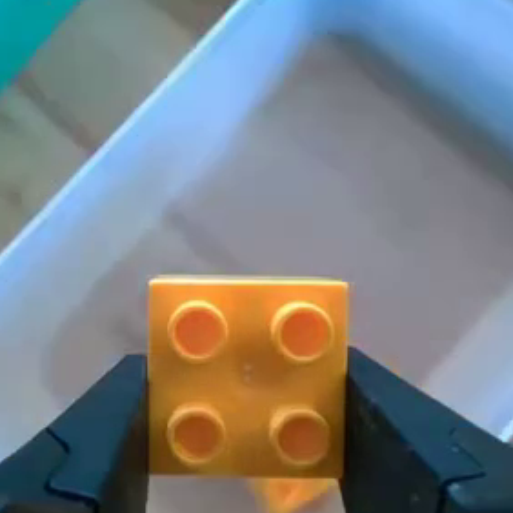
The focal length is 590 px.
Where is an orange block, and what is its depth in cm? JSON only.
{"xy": [250, 335], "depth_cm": 9.2}
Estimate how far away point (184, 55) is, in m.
0.235
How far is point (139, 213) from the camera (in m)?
0.224
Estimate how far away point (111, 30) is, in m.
0.240
